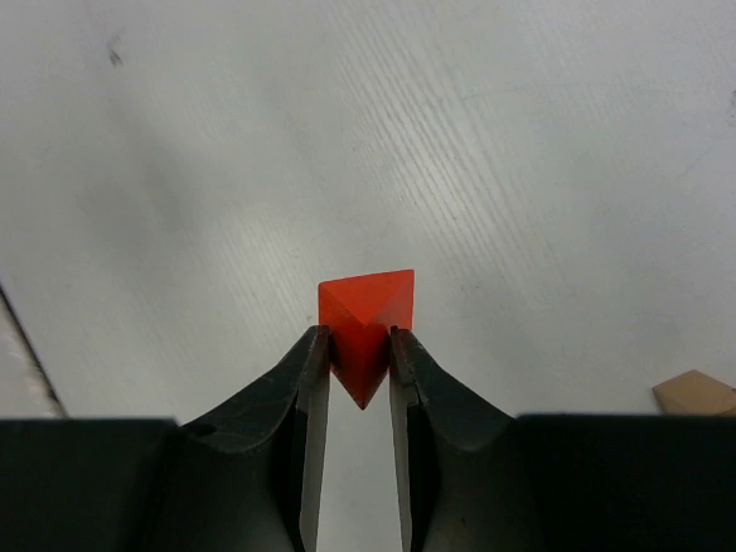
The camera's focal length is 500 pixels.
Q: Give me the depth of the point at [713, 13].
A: 26.0 centimeters
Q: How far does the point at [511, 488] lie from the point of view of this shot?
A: 3.3 centimeters
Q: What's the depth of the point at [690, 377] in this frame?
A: 27.1 centimeters
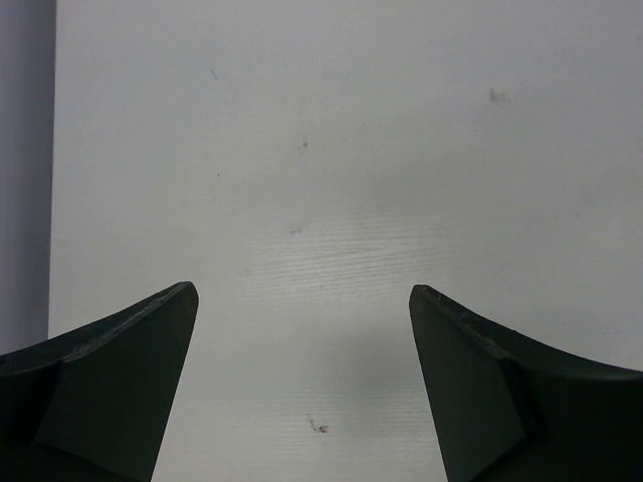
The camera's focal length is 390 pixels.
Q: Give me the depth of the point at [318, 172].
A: 39.5 centimeters
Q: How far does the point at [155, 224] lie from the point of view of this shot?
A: 41.2 centimeters
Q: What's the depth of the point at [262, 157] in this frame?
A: 40.5 centimeters
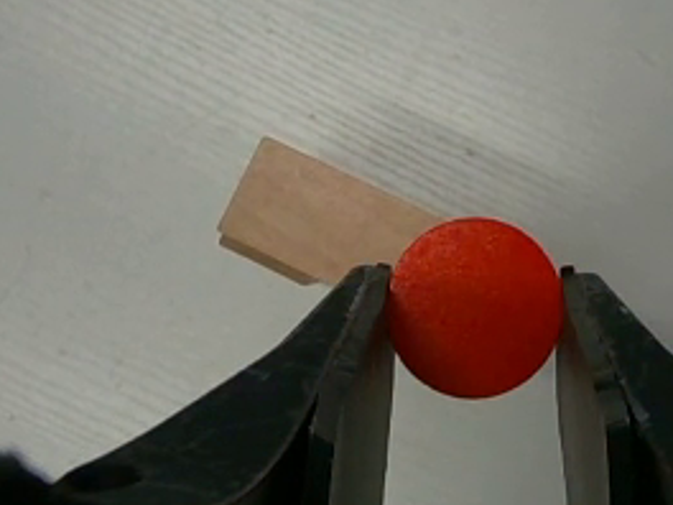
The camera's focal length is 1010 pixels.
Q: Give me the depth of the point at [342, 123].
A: 29.8 centimeters
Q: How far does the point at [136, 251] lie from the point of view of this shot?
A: 30.9 centimeters
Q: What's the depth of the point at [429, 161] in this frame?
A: 29.5 centimeters
